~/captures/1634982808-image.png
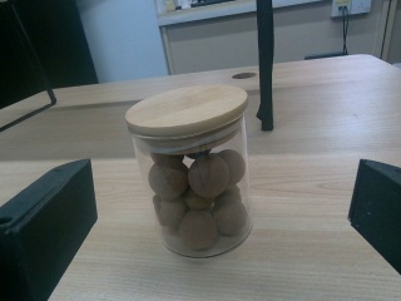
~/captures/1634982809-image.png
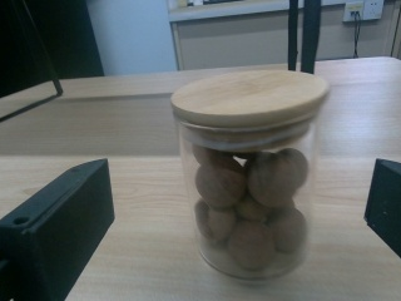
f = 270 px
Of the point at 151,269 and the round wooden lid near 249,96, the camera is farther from the point at 151,269.
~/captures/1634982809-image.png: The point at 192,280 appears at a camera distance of 14.1 cm.
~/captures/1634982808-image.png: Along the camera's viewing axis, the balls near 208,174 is 15.0 cm out.
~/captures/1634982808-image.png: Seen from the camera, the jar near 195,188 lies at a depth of 15.2 cm.
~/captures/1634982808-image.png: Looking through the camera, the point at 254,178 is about 23.9 cm away.
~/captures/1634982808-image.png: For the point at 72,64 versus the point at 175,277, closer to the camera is the point at 175,277.
